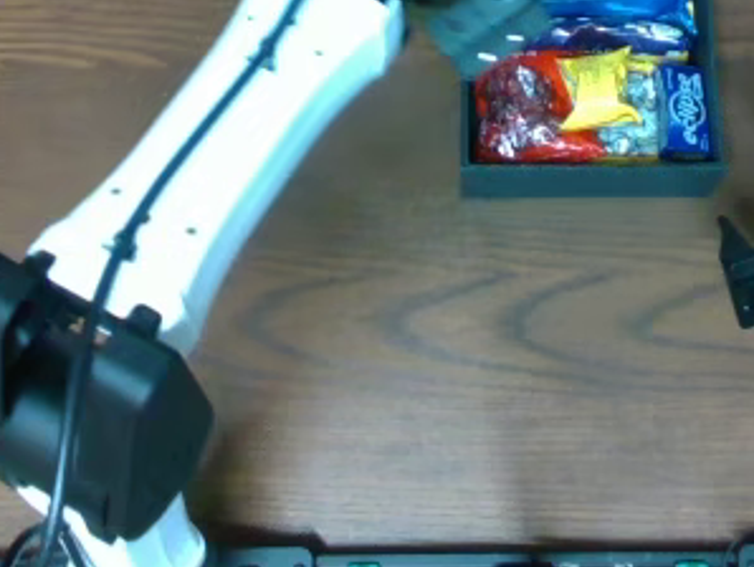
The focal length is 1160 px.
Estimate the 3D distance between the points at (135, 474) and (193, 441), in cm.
5.3
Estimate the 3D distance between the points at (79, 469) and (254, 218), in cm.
12.0
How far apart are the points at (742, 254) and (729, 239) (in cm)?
2.9
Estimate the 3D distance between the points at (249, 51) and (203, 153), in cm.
4.9
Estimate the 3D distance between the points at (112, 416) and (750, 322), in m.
0.459
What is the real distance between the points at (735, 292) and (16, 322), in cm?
43.9
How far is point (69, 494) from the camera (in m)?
0.471
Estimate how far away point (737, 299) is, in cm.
74.1
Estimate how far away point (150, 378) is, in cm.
41.8
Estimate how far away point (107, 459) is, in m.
0.442
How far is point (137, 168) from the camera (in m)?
0.459
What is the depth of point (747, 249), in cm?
73.1
